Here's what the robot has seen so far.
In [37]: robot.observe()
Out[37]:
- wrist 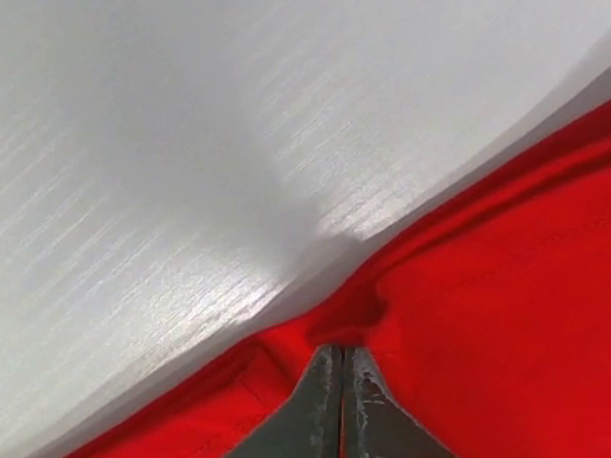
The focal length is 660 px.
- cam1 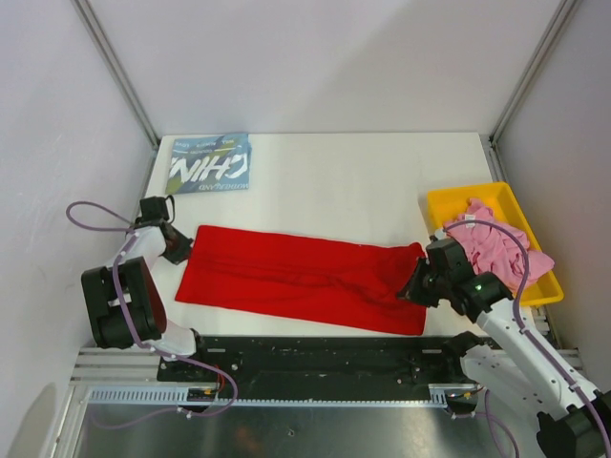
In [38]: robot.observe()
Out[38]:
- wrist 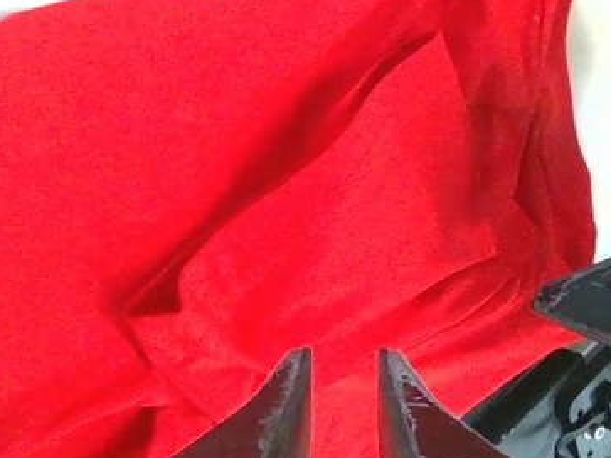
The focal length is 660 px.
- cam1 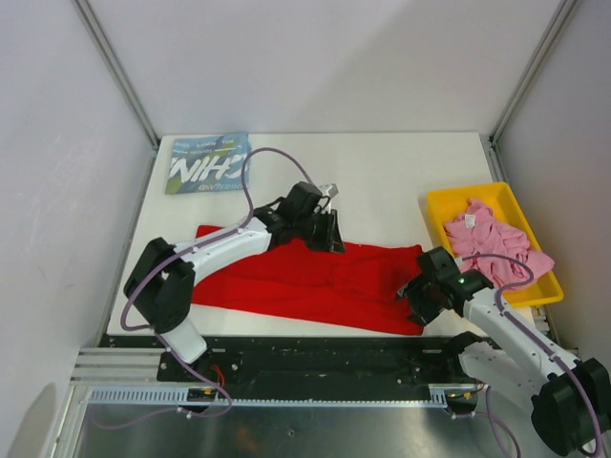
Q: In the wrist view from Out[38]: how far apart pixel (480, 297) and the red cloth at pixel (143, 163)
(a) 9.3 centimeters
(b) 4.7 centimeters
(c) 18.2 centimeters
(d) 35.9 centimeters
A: c
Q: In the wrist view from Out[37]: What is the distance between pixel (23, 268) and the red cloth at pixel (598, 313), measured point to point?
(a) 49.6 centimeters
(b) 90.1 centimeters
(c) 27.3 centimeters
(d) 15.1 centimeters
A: d
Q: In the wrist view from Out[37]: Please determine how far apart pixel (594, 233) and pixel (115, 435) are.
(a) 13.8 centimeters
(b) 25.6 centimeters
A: a
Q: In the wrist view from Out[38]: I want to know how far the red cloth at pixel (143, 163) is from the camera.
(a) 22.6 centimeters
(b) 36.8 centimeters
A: a
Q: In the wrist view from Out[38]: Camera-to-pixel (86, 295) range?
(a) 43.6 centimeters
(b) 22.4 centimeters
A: b
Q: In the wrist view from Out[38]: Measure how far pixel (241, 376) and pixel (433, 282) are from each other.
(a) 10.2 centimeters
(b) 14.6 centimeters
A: a
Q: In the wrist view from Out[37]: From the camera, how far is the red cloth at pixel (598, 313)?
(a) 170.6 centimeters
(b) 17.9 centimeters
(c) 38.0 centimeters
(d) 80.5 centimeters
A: b
